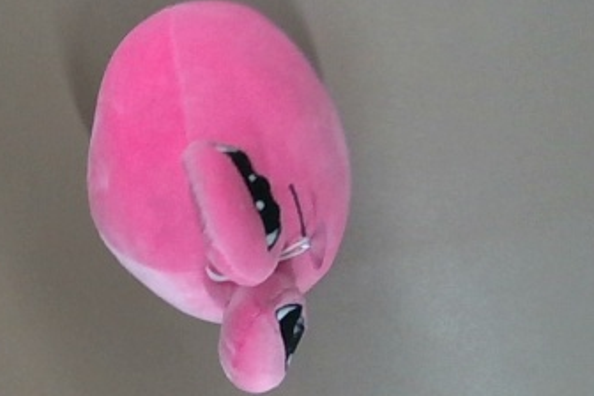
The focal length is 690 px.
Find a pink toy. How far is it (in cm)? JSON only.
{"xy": [221, 181], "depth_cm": 28.3}
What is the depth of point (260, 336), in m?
0.317
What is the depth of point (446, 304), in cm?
48.7
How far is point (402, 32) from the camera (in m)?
0.401
